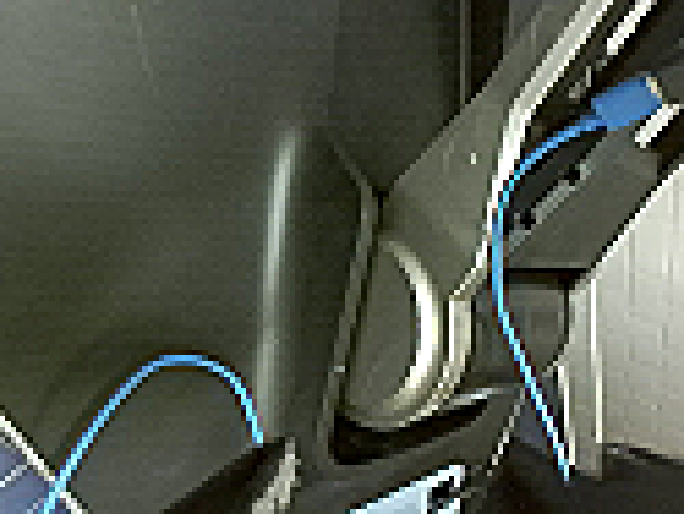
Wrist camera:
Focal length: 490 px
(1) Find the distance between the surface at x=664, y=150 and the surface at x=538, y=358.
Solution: 15 centimetres
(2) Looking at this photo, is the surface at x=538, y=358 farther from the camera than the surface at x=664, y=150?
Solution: Yes
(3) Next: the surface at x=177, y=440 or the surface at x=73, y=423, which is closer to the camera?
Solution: The surface at x=73, y=423 is closer to the camera.
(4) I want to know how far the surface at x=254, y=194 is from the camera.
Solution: Roughly 29 centimetres from the viewpoint.
